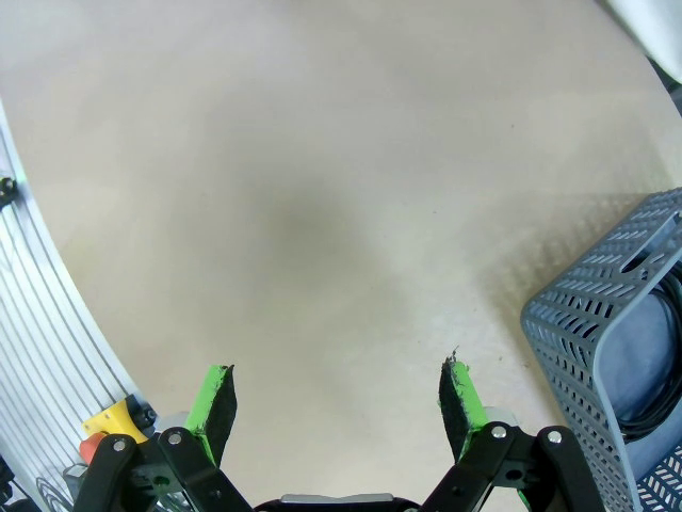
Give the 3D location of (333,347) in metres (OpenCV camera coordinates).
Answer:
(-0.006, 0.064, 0.295)

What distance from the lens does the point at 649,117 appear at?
10.59 inches

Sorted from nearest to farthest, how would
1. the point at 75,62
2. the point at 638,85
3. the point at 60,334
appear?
the point at 638,85 → the point at 75,62 → the point at 60,334

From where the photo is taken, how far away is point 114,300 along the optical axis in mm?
301

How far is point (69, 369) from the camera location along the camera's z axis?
0.46 metres

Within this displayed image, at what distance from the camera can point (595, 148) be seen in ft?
0.90

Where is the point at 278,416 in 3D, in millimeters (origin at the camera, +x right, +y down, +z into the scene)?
(-52, 126, 301)

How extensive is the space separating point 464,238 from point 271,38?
0.23 metres

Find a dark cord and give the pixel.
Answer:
(652,418)

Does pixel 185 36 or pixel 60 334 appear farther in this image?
pixel 60 334

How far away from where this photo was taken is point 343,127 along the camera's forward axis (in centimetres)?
28.4

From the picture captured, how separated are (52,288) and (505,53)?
2.068 ft

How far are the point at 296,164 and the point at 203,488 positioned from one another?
0.25 metres

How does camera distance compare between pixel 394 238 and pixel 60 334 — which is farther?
pixel 60 334

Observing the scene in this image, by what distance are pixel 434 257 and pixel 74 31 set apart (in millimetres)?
432

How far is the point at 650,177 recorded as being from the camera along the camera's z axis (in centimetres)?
27.3

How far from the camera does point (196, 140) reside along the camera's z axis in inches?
11.36

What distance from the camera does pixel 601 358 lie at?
0.925ft
